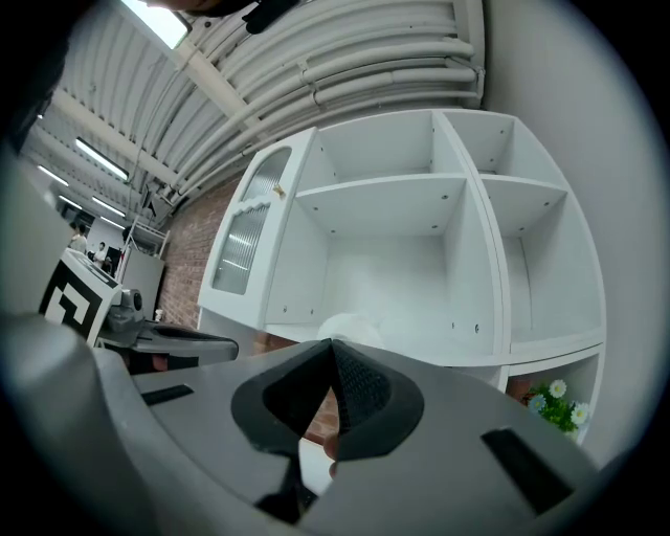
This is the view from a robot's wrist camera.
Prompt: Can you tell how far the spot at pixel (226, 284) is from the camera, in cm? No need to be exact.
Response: Estimated at 36 cm.

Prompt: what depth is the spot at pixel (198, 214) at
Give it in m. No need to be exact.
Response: It's roughly 1.55 m from the lens.

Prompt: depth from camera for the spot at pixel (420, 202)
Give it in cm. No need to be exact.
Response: Depth: 33 cm.

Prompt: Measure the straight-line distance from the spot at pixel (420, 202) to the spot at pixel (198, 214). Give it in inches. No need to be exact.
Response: roughly 91 in

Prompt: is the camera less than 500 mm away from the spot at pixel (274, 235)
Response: Yes.

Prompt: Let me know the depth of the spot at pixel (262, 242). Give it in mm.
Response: It's about 339 mm away.

